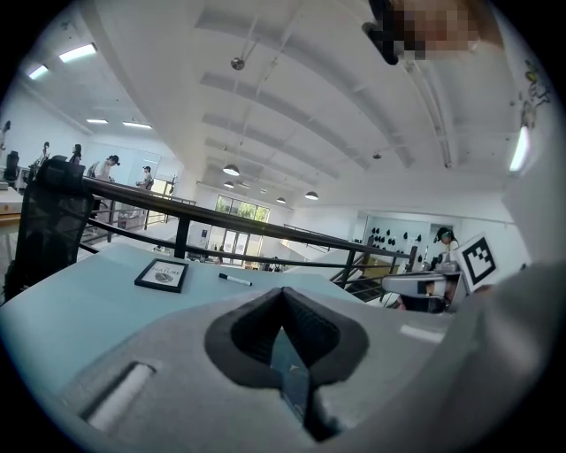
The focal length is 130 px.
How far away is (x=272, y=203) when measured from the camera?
685.9cm

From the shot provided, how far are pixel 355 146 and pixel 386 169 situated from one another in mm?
1479

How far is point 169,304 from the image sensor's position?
258mm

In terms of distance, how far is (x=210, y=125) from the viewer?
329.2cm

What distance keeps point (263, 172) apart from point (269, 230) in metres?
5.70

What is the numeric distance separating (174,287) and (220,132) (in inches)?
194.66

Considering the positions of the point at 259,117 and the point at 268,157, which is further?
the point at 268,157

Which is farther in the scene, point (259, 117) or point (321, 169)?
point (321, 169)

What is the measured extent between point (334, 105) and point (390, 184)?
3.17 metres

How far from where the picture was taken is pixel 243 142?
412.7 cm

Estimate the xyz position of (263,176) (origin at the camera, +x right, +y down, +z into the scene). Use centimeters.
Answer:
(-92.6, -225.1, 615.1)

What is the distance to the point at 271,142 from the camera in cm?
396.5

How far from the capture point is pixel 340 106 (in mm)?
2196

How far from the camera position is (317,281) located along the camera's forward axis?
29.52 inches

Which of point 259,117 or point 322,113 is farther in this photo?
point 259,117

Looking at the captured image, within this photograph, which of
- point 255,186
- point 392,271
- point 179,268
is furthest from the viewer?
point 255,186

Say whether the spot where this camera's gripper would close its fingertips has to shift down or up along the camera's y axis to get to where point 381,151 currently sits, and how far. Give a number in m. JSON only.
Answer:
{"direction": "up", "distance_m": 2.082}

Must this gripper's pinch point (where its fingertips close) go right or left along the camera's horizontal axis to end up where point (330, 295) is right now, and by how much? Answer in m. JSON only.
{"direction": "right", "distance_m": 0.231}

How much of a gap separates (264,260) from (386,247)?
5826 mm

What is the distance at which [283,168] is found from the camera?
209.85 inches

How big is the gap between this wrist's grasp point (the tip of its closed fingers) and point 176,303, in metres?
0.38

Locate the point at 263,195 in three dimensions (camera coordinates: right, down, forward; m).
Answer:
(-0.986, -1.402, 6.676)

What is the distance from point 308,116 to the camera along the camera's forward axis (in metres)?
2.76

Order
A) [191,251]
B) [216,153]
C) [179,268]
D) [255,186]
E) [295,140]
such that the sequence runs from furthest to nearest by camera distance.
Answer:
[255,186], [216,153], [295,140], [191,251], [179,268]

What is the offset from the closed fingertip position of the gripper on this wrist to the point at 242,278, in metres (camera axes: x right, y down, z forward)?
(-0.188, 0.196, 0.455)

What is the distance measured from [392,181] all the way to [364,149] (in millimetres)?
1547

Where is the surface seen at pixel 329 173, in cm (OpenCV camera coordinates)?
(183.9, -194.1, 487.6)
